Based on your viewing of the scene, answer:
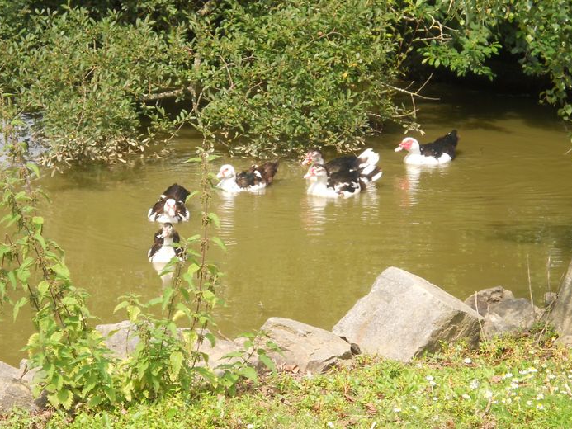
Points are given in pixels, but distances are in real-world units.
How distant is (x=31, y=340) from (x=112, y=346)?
2002 millimetres

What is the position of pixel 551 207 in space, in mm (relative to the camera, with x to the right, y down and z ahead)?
(3414, -90, 23995)

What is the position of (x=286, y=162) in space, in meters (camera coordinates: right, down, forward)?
(0.00, -0.80, 28.88)

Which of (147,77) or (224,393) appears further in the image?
(147,77)

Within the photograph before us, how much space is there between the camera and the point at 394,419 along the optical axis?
11.3 meters

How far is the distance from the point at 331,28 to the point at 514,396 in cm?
1664

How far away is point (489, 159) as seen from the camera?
29327 mm

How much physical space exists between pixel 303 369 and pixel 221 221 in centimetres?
1028

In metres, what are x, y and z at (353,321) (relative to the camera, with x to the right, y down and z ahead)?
(0.52, 0.83, 14.47)

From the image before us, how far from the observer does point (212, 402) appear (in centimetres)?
1162

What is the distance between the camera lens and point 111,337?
13585 millimetres

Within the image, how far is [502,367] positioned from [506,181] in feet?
45.8

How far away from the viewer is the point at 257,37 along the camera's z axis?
27.9m

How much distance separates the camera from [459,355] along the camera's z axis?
1359 cm

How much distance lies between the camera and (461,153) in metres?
30.2

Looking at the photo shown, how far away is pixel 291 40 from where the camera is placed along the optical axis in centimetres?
2723

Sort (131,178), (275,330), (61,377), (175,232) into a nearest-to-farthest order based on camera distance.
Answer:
1. (61,377)
2. (275,330)
3. (175,232)
4. (131,178)

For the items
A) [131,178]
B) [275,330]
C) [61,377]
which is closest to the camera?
[61,377]

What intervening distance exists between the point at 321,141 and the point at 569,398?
17597 millimetres

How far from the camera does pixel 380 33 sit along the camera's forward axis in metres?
28.6

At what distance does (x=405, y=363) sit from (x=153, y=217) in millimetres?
9984

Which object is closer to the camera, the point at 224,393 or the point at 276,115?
the point at 224,393

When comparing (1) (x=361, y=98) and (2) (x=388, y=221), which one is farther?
(1) (x=361, y=98)
